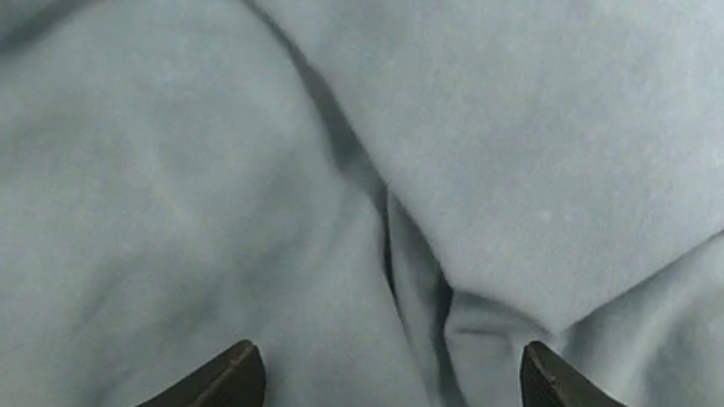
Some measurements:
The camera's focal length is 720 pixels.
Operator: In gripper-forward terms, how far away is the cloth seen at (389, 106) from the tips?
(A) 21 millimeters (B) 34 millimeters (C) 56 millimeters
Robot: B
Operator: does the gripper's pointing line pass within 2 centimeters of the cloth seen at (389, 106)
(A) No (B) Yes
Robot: A
